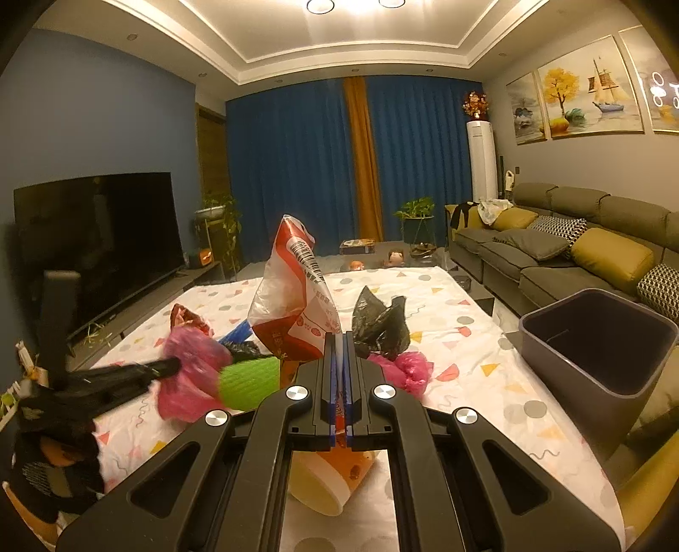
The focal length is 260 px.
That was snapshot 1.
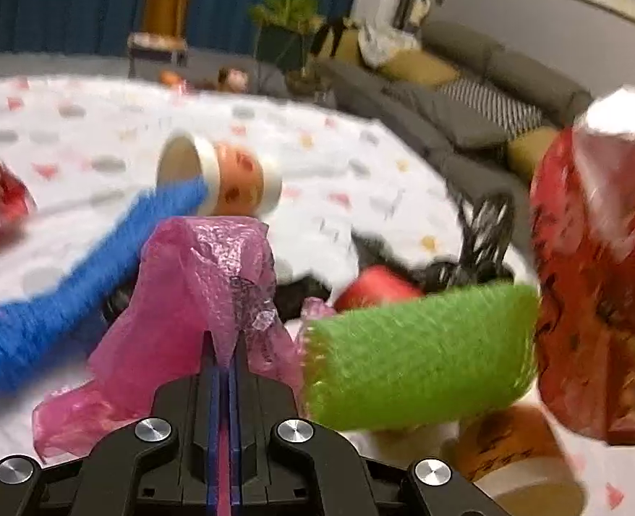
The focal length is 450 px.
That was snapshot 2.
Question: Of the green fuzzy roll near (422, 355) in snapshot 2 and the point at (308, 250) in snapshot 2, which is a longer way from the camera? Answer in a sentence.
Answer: The point at (308, 250) in snapshot 2 is more distant.

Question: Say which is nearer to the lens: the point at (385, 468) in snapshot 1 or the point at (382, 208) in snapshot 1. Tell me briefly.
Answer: Looks like the point at (385, 468) in snapshot 1.

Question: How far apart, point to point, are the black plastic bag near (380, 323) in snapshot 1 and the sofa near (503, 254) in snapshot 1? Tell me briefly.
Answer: ~1.70 m

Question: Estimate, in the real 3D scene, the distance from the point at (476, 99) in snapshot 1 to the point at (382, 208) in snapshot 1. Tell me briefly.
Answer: Just about 2.02 m.

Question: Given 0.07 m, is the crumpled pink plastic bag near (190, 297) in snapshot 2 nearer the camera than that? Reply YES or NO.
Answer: NO

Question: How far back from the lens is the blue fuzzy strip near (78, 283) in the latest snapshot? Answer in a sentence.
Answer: The depth is 0.20 m.

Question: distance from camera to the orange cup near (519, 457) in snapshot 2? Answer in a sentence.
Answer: I'd say 0.17 m.

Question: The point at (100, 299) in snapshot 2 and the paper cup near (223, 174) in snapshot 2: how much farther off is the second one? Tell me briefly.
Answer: 0.11 m farther.

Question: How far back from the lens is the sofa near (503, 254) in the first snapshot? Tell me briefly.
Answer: Roughly 1.55 m from the viewpoint.

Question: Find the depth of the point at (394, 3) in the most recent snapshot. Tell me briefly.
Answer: Maybe 2.96 m.

